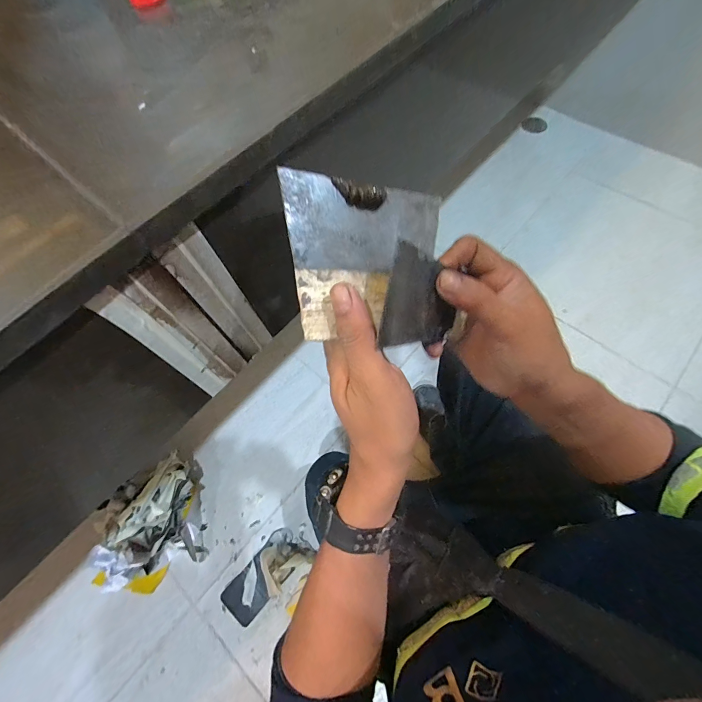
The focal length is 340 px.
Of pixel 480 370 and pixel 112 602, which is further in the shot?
pixel 112 602

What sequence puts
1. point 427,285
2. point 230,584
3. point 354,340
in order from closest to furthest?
point 354,340 → point 427,285 → point 230,584

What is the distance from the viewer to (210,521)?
87.5cm

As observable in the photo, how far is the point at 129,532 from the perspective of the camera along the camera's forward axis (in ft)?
2.524

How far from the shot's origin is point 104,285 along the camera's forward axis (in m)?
0.201

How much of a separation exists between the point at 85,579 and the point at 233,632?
0.384 metres

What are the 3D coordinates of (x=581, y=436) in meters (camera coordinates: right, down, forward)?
(0.199, 0.074, 0.292)

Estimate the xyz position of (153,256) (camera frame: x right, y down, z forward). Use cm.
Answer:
(-12.4, -5.9, 21.3)

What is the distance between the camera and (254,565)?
2.661 ft

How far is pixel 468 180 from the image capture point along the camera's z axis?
1.330 m

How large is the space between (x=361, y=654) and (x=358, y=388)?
22.9 cm

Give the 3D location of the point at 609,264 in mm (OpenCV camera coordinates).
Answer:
(842, -280, 1099)

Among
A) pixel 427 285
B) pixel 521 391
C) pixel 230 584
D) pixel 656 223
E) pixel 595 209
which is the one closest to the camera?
pixel 427 285

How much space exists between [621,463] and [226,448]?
878 mm

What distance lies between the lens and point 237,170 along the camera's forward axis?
0.714 feet

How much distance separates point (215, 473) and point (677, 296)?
1396 millimetres

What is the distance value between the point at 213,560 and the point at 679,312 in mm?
1461

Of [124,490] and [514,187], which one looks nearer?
[124,490]

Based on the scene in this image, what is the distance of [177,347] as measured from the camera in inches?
10.90

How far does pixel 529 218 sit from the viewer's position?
1.277 m

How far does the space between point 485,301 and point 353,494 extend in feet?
0.509

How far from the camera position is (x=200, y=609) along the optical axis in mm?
791

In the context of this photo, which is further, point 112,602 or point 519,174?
point 519,174
